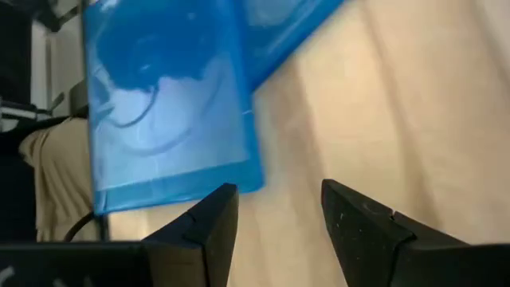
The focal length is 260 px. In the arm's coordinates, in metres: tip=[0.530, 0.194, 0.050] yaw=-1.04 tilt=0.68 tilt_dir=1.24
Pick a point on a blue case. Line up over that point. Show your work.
Blue case: pixel (166, 104)
Spot straight below the gripper: (311, 186)
Gap right in the picture ≈ -0.086 m
Gap up in the picture ≈ 0.053 m
Picture right, in the arm's axes = (cos(yaw), sin(yaw)) = (cos(-1.04), sin(-1.04)) = (0.506, -0.862)
Picture up, in the arm's axes = (-sin(yaw), cos(yaw)) = (0.862, 0.506)
Move = gap right * picture right + gap up * picture up = -0.086 * (0.506, -0.862) + 0.053 * (0.862, 0.506) = (0.002, 0.101) m
Target = tip + move = (0.530, 0.194) + (0.002, 0.101) = (0.532, 0.295) m
Length of the move = sqrt(0.002^2 + 0.101^2) = 0.101 m
Lined up before moving (within 0.02 m)? 0.101 >= 0.02, so no
